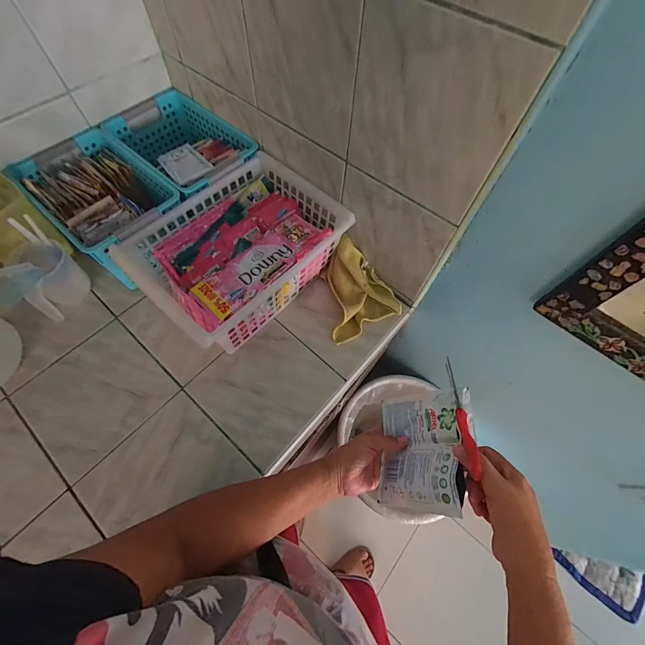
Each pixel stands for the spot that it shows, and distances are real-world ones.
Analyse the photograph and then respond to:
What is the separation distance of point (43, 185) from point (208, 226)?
0.31 metres

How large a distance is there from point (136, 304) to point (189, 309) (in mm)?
137

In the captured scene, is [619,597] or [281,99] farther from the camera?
[619,597]

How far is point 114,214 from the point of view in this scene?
0.56 metres

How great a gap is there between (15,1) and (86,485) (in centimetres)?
72.8

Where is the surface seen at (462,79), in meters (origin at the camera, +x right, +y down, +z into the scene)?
(0.140, -0.244, 0.311)

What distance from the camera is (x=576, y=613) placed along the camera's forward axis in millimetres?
1106

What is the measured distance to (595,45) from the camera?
24.6 centimetres

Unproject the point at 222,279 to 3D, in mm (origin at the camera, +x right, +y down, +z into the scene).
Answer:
(-170, -72, 527)

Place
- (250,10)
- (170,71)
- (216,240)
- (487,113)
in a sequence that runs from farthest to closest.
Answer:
1. (170,71)
2. (216,240)
3. (250,10)
4. (487,113)

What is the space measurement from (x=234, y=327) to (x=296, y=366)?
0.14 m

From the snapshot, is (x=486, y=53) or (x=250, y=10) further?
(x=250, y=10)

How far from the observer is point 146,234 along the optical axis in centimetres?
52.7

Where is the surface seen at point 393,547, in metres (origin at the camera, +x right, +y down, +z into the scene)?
(0.246, 0.775, 1.069)

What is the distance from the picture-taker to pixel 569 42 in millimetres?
246

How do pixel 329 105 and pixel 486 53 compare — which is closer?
pixel 486 53

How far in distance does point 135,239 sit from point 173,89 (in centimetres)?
40.7

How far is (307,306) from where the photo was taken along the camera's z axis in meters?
0.62

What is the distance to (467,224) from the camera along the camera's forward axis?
0.42 meters

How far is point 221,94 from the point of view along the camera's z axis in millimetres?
588

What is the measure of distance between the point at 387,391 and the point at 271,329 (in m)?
0.38

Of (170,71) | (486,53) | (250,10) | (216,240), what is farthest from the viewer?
(170,71)

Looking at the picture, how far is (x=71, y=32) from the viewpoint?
1.693ft
